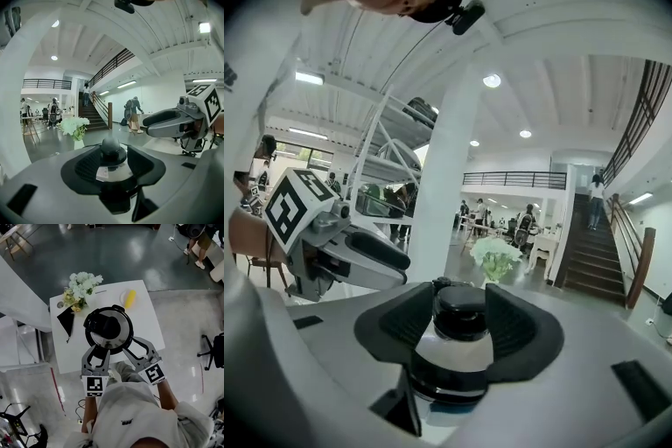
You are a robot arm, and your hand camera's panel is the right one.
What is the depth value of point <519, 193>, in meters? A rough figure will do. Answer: Depth: 5.72 meters.
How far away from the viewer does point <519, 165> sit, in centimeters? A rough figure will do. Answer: It's roughly 570 centimeters from the lens.
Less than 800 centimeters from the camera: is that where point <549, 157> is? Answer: yes
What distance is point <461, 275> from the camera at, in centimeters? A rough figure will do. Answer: Its depth is about 209 centimeters.
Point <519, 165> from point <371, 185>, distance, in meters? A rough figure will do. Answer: Approximately 6.82 meters.
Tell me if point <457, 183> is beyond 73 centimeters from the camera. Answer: yes
